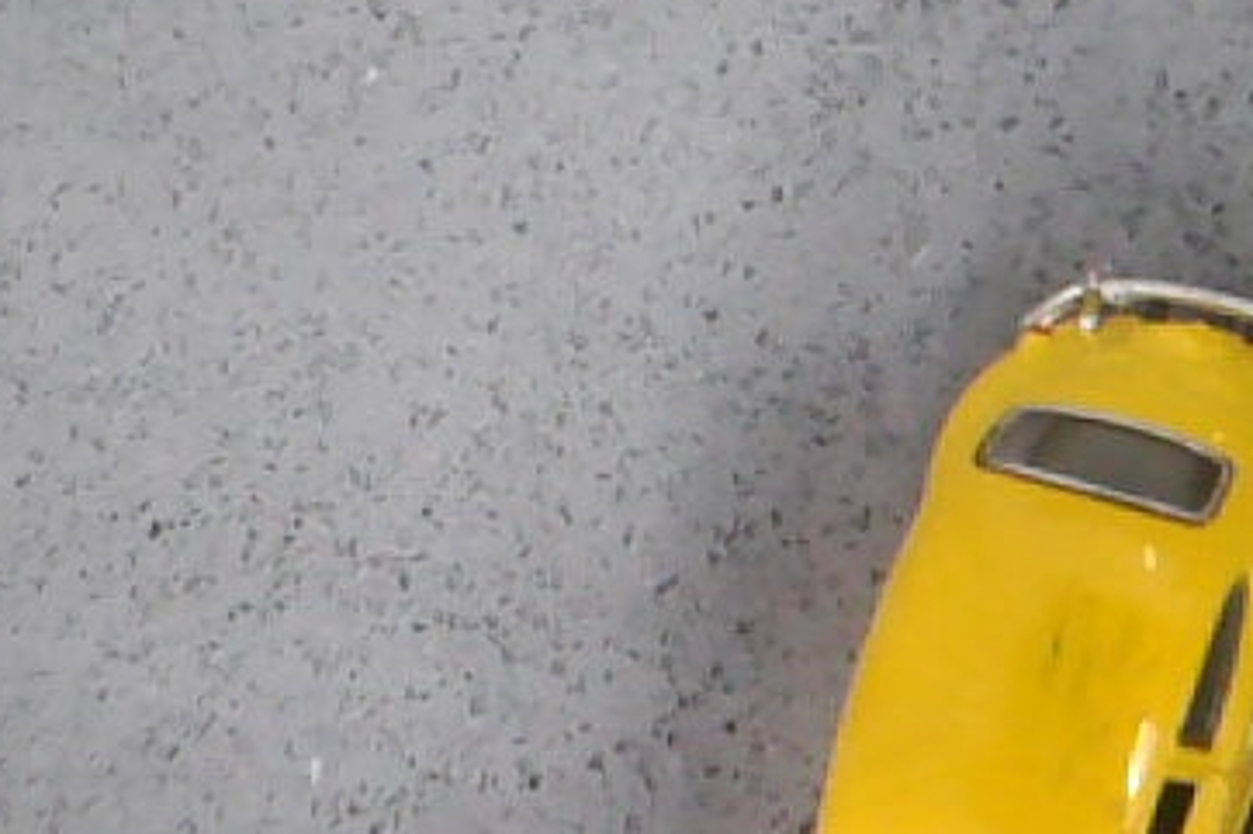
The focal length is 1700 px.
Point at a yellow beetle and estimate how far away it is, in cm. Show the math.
Location: (1123, 562)
Edge pixels: (848, 695), (1246, 816)
Apparent span = √((1246 − 848)² + (816 − 695)²) = 416 px
Actual span ≈ 4.4 cm
Distance from the camera = focal length × actual span ÷ apparent span = 1700 × 4.4 ÷ 416 = 18.0 cm
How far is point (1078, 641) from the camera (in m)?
0.172
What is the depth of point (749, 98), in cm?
23.7
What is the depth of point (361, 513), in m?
0.254
